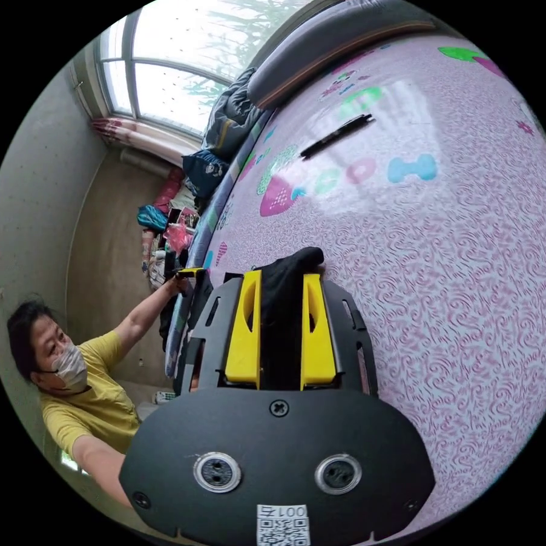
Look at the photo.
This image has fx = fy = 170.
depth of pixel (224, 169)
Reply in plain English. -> Seen from the camera, pixel (224, 169) lies at a depth of 921 millimeters.
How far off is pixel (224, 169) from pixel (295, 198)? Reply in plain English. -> The distance from pixel (295, 198) to pixel (224, 169) is 893 millimeters.
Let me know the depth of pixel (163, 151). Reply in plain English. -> Along the camera's viewing axis, pixel (163, 151) is 1533 millimeters out.
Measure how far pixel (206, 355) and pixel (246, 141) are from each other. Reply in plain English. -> As the crow flies, pixel (206, 355) to pixel (246, 141) is 1076 millimeters.
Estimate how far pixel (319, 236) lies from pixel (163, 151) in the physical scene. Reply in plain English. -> The direct distance between pixel (163, 151) and pixel (319, 236) works out to 2418 millimeters.
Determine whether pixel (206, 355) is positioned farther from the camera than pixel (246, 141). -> no
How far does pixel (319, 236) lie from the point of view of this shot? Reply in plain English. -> The depth of pixel (319, 236) is 197 millimeters.
